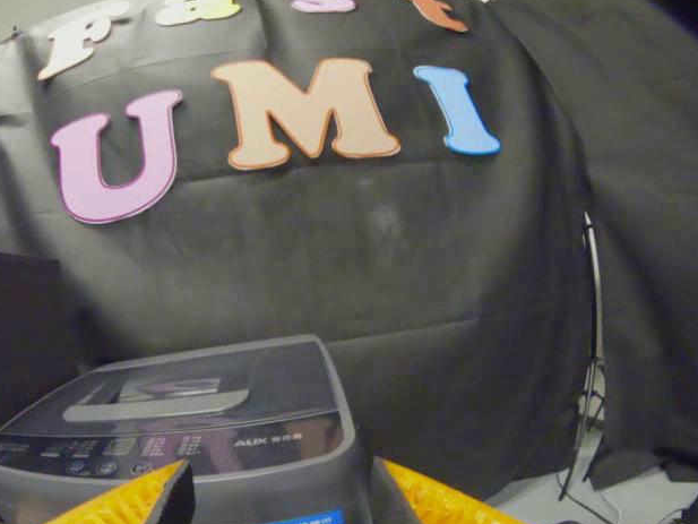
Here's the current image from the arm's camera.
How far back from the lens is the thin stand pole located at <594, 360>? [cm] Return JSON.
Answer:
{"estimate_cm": 87.5}
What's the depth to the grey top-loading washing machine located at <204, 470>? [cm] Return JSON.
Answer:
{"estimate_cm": 17.1}
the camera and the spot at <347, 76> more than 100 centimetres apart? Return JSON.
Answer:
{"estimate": false}
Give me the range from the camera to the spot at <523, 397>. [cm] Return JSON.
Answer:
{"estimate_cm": 75.5}
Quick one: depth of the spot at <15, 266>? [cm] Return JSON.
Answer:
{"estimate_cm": 33.6}
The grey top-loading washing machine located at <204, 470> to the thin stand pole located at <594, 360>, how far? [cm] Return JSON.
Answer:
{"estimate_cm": 108.4}
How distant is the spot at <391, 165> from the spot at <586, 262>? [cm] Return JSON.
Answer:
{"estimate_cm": 59.6}
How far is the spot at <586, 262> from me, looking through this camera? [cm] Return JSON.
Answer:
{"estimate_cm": 85.3}
